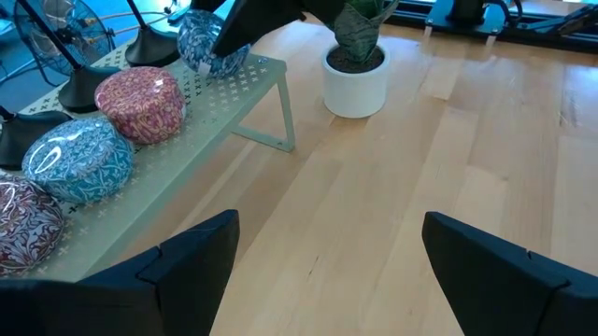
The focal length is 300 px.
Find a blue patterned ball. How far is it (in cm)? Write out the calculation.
Position in the image: (202, 23)
Edge pixels: (196, 71), (223, 21)
Size in pixels = √((223 - 196)² + (71 - 21)²) = 57 px
Actual size ≈ 4.9 cm
Distance from the camera = focal length · actual size / size in pixels = 300 · 4.9 / 57 = 25.8 cm
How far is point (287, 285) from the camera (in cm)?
31.0
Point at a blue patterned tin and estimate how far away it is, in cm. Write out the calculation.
Position in the image: (78, 161)
Edge pixels: (49, 131), (112, 193)
Size in pixels = √((112 - 49)² + (193 - 131)²) = 88 px
Actual size ≈ 6.2 cm
Distance from the camera = focal length · actual size / size in pixels = 300 · 6.2 / 88 = 21.1 cm
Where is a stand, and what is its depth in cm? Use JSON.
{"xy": [152, 51], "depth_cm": 32.8}
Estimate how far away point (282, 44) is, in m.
0.60
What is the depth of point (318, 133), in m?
0.44
